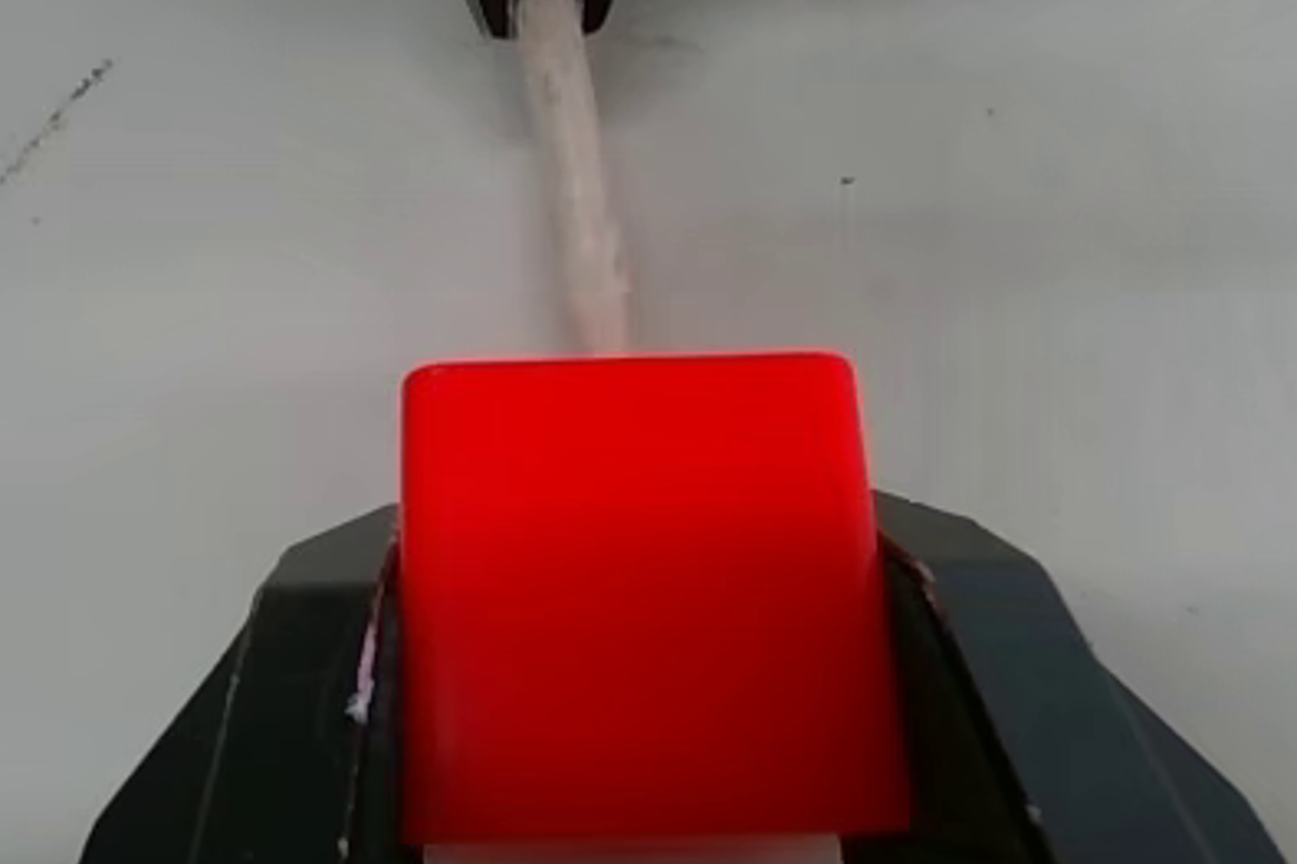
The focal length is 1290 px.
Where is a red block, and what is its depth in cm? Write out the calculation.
Location: (641, 596)
Opposite edges: (641, 355), (658, 841)
Size in pixels = sqrt((658 - 641)**2 + (841 - 355)**2) = 486 px
Actual size ~ 3.0 cm
Distance from the camera = focal length * actual size / size in pixels = 1290 * 3.0 / 486 = 8.0 cm
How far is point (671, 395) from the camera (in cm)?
8.2
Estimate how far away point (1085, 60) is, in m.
0.116
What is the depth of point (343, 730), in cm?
6.6
